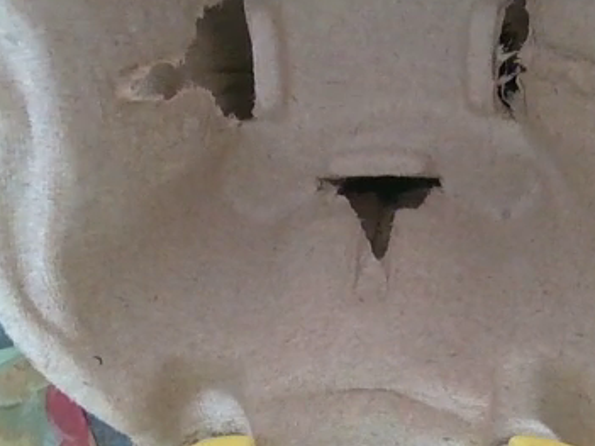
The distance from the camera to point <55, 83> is 0.082 m.
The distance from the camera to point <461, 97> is 0.100 m.
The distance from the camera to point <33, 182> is 0.084 m.
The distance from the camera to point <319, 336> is 0.091 m.
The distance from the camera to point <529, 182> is 0.094 m.
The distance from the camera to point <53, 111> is 0.082 m.
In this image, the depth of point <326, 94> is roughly 0.101 m.
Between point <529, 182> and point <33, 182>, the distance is 0.066 m.
